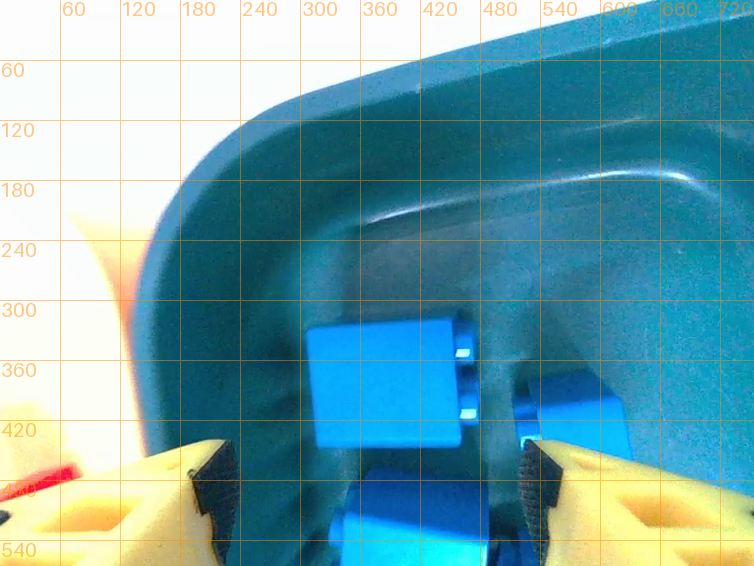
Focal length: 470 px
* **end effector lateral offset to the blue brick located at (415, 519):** 1 centimeter right.
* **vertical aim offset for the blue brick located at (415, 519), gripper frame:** 4 centimeters down.
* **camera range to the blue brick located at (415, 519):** 12 centimeters.
